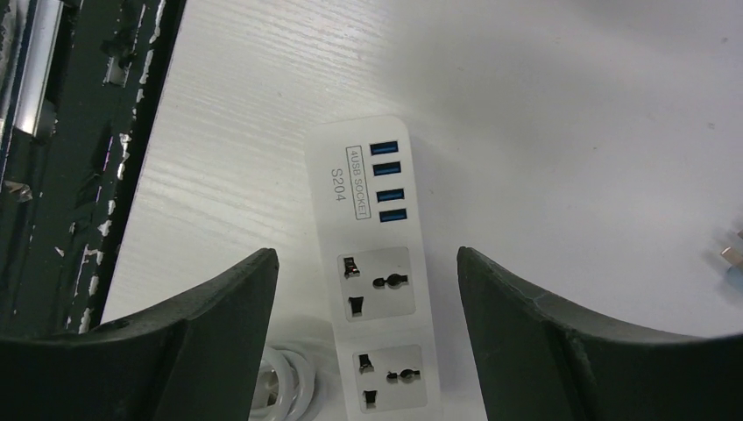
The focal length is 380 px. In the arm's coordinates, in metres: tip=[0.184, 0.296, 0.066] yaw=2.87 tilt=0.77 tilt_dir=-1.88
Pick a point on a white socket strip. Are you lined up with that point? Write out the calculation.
White socket strip: at (372, 219)
Where the gripper would land, going straight down: (364, 240)
Offset right in the image ≈ 0.003 m
Offset up in the image ≈ 0.010 m
Image right, in the arm's axes = (cos(yaw), sin(yaw)) = (cos(2.87), sin(2.87)) = (-0.963, 0.268)
Image up, in the arm's axes = (-sin(yaw), cos(yaw)) = (-0.268, -0.963)
Move = offset right · image right + offset up · image up = 0.003 · (-0.963, 0.268) + 0.010 · (-0.268, -0.963) = (-0.006, -0.009) m
Goal = tip + move = (0.184, 0.296) + (-0.006, -0.009) = (0.178, 0.287) m
Length of the move = √((-0.006)² + (-0.009)²) = 0.011 m
Lined up (within 0.02 m)? 0.011 < 0.02, so yes
